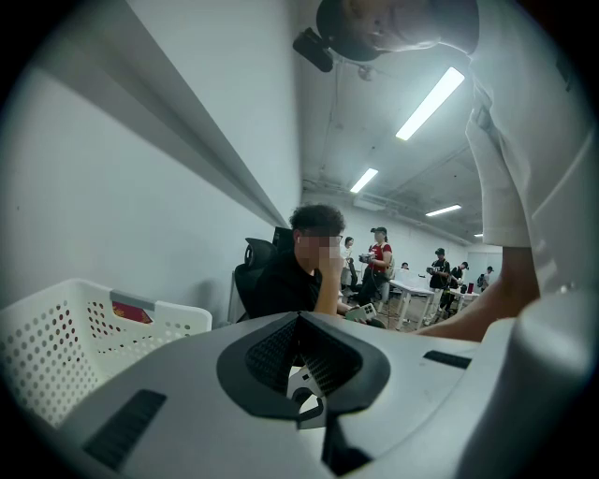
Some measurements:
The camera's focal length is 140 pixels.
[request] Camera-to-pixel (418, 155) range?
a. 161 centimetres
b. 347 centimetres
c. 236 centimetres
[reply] c.
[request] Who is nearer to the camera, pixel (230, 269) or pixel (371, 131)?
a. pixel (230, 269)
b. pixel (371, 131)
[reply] a.
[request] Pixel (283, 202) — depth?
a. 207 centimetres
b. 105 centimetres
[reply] a.
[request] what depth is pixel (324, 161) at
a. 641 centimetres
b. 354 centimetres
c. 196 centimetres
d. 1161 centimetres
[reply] b.
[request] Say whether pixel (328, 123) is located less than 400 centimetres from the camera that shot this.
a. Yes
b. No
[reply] a.
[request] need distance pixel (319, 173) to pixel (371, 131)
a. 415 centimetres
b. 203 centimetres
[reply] b.
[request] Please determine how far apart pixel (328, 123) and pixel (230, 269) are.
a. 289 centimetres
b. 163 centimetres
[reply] a.
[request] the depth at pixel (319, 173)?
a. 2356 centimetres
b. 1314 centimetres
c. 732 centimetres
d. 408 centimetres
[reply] d.
